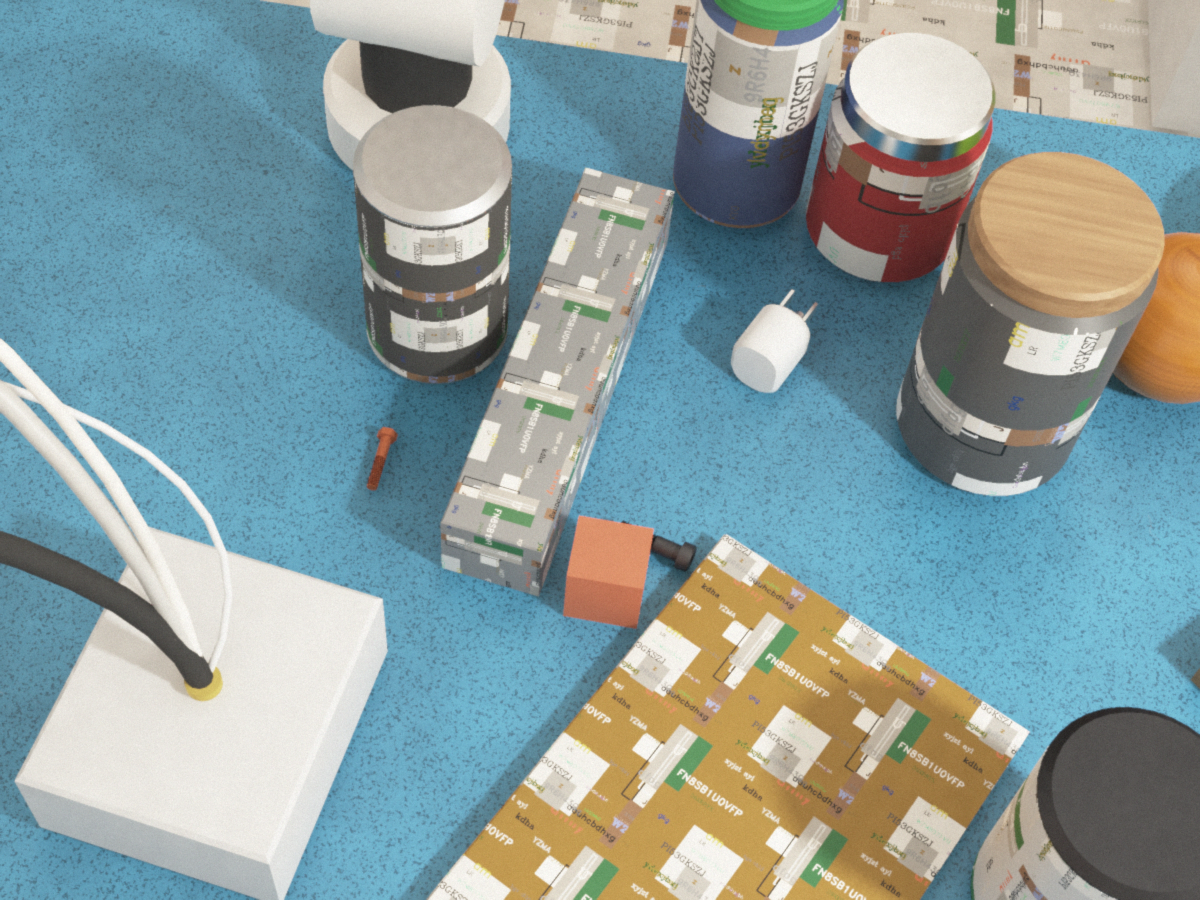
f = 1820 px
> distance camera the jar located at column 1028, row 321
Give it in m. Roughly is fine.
About 0.71 m.
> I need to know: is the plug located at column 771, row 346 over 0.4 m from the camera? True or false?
True.
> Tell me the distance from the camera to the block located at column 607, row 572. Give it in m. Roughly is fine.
About 0.75 m.
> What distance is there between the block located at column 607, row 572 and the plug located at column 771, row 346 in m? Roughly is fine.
About 0.14 m.
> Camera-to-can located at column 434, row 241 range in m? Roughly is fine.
About 0.75 m.
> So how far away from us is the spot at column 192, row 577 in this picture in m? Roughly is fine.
About 0.72 m.
